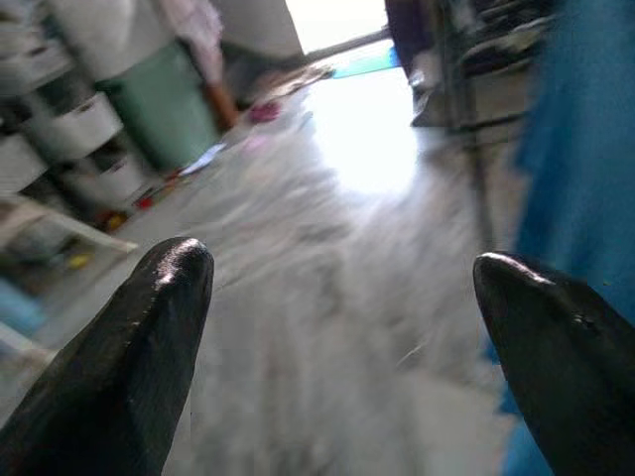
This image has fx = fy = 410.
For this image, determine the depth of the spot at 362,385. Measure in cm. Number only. 89.7
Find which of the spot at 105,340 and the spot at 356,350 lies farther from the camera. spot at 356,350
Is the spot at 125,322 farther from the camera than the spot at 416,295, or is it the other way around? spot at 416,295
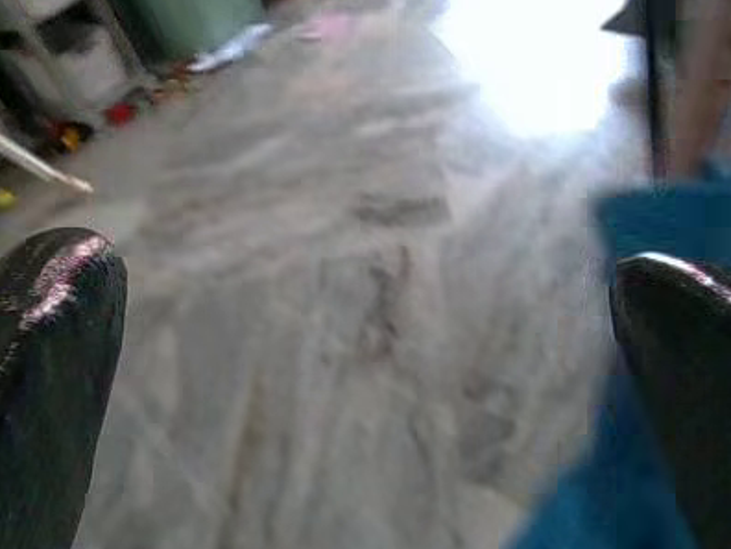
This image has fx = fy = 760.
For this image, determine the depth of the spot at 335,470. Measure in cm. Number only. 101.1
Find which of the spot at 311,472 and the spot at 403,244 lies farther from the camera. spot at 403,244
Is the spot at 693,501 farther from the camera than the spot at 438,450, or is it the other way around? spot at 438,450
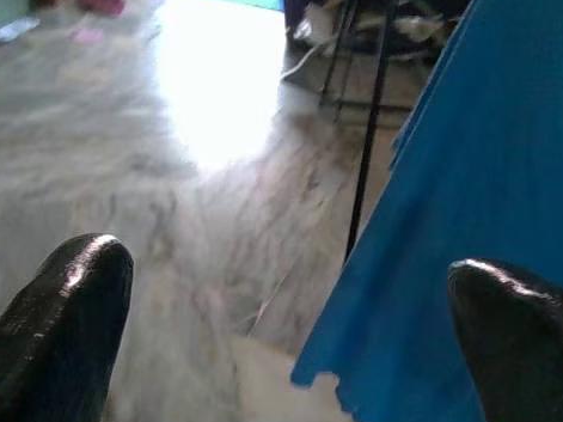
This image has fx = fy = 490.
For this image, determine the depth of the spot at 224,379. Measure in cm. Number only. 86.2
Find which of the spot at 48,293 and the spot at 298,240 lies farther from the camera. spot at 298,240
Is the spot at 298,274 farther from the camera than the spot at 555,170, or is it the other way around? spot at 298,274
